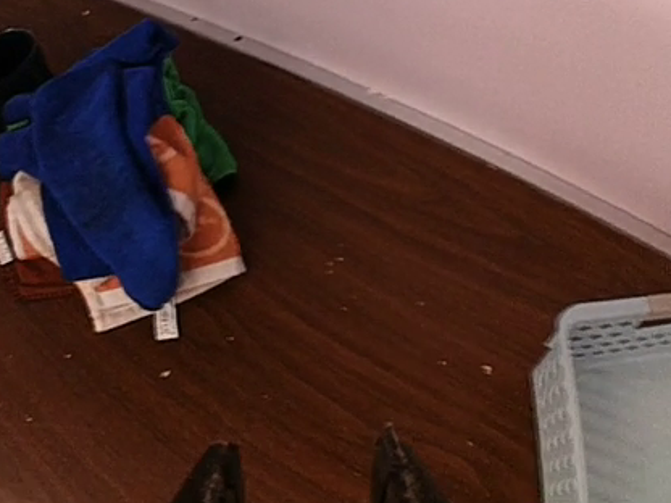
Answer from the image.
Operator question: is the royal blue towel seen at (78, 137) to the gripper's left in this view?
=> Yes.
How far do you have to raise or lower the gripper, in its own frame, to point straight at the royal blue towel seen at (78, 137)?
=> Down: 2.5 cm.
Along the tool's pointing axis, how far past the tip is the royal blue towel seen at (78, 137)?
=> About 25.4 cm.
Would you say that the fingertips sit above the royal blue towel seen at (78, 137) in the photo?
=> No.
